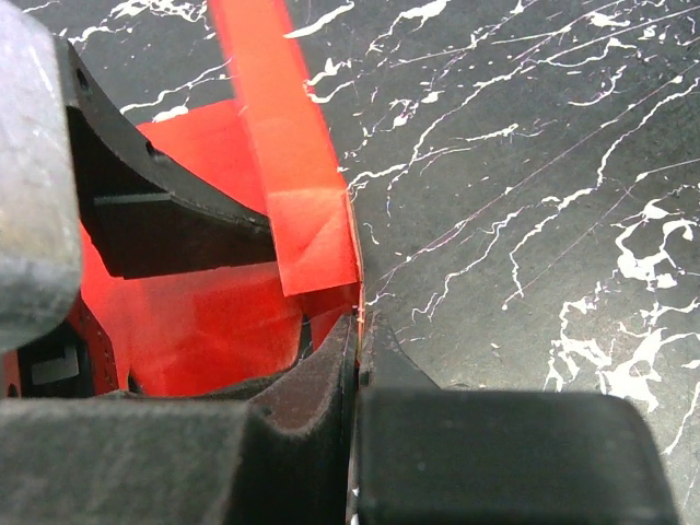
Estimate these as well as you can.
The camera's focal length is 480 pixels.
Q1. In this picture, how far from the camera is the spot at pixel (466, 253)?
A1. roughly 0.213 meters

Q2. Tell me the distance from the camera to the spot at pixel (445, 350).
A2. roughly 0.196 meters

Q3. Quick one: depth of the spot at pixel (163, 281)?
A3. roughly 0.227 meters

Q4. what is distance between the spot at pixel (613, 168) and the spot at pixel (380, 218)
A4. roughly 0.114 meters

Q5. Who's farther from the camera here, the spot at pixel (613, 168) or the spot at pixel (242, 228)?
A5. the spot at pixel (613, 168)

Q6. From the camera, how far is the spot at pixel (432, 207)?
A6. roughly 0.225 meters

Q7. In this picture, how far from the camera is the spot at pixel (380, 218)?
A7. roughly 0.228 meters

